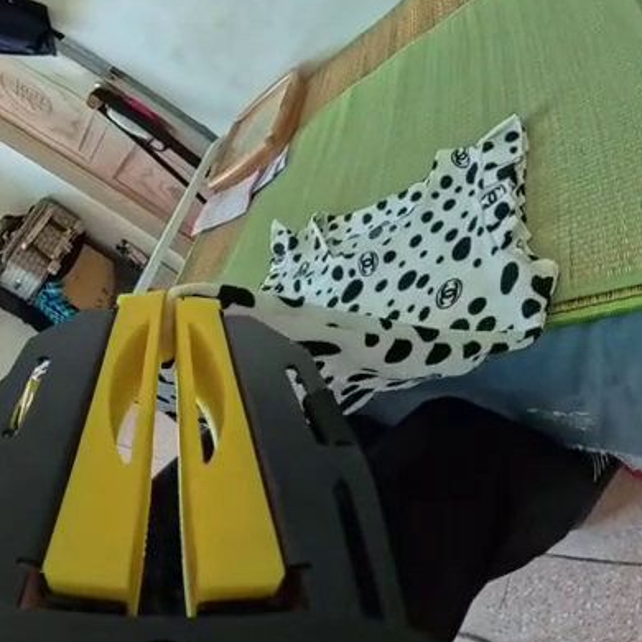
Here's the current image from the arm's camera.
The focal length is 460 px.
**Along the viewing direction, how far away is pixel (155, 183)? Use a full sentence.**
Pixel (155, 183) appears at a camera distance of 2094 millimetres.

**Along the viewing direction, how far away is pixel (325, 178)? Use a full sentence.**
Pixel (325, 178) appears at a camera distance of 956 millimetres.

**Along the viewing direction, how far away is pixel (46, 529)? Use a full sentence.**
Pixel (46, 529) appears at a camera distance of 55 millimetres.

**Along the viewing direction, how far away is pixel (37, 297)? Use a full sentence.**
Pixel (37, 297) appears at a camera distance of 2434 millimetres.

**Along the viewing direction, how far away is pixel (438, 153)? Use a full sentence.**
Pixel (438, 153) appears at a camera distance of 676 millimetres.

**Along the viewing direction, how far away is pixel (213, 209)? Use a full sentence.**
Pixel (213, 209) appears at a camera distance of 1399 millimetres.

